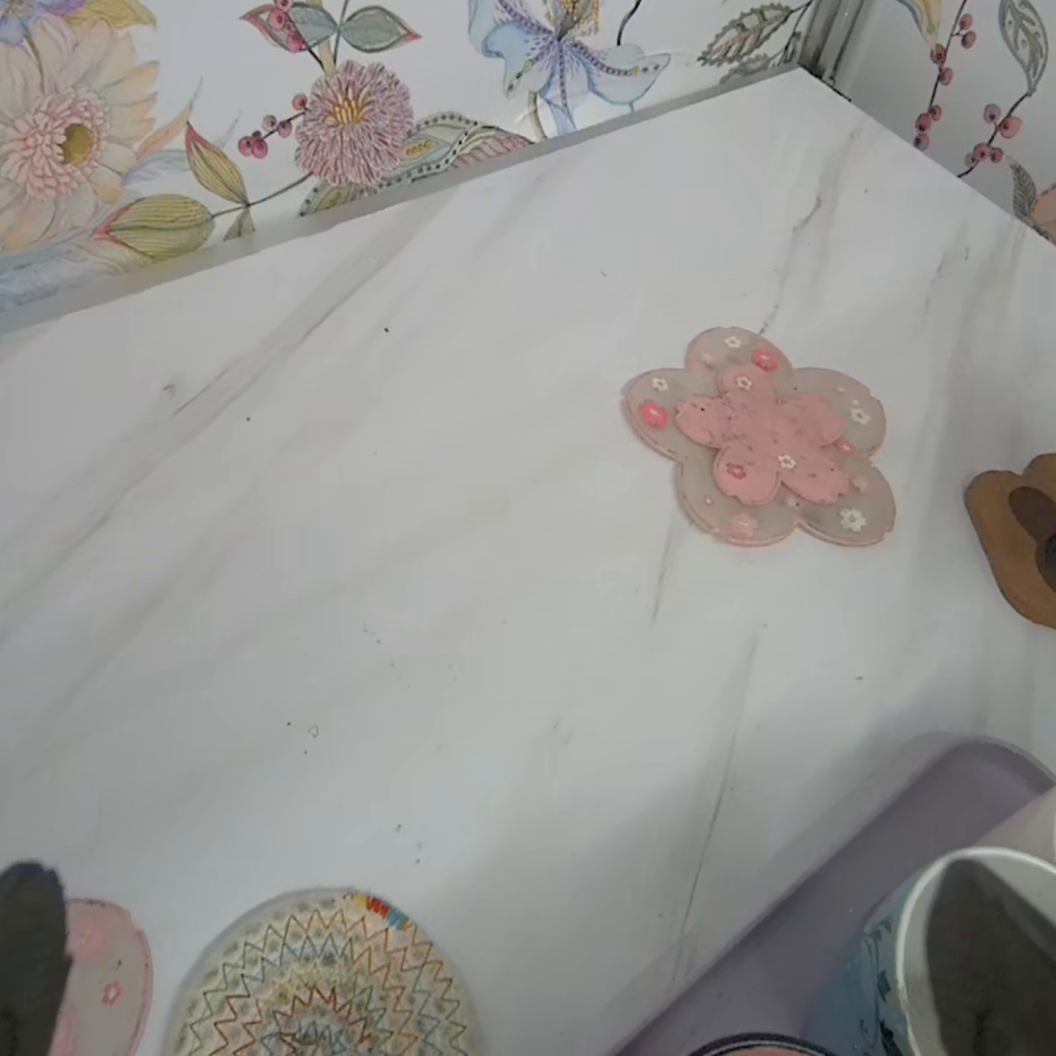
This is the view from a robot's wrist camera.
What's the pink flower coaster located at x=768, y=435's width? (Unit: inches) Answer: about 5.7 inches
Next: the pink flower coaster located at x=768, y=435 or the tray, which is closer to the camera? Answer: the tray
Determine the distance from the pink flower coaster located at x=768, y=435 to the tray located at x=760, y=985. (Unit: inches) Answer: about 10.3 inches
